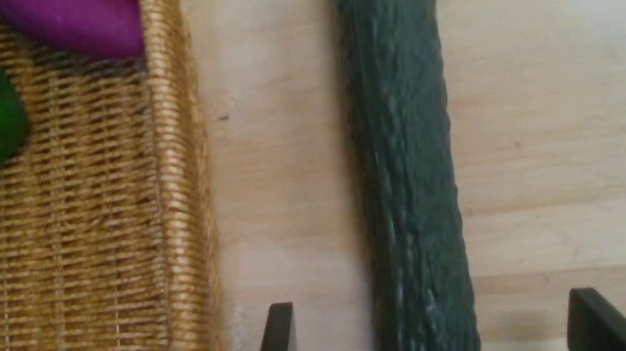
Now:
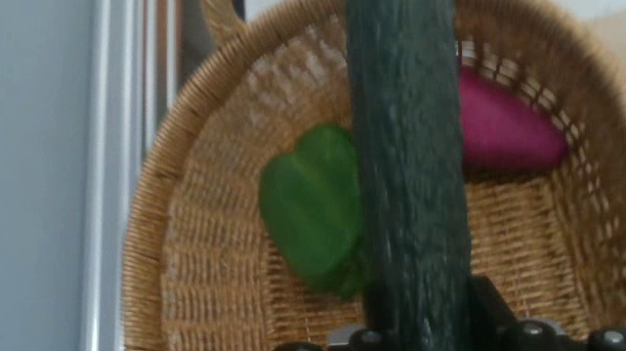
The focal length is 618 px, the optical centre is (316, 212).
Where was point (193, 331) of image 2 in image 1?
out of view
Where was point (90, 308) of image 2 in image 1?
out of view
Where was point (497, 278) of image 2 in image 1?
[86, 180]
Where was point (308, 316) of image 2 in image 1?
out of view
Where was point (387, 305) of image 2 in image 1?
out of view
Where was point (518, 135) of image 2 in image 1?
[97, 16]
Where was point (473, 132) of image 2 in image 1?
[49, 8]
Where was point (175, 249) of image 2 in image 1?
out of view
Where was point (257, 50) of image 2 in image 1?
out of view
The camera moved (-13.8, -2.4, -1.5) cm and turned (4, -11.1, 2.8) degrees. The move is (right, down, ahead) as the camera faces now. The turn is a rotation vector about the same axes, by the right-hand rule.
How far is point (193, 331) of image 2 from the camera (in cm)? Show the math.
Same point in image 1: out of view, so can't triangulate
Depth by eye ~ 35.1 cm
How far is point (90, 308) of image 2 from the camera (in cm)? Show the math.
Same point in image 1: out of view, so can't triangulate
Depth by eye ~ 43.9 cm
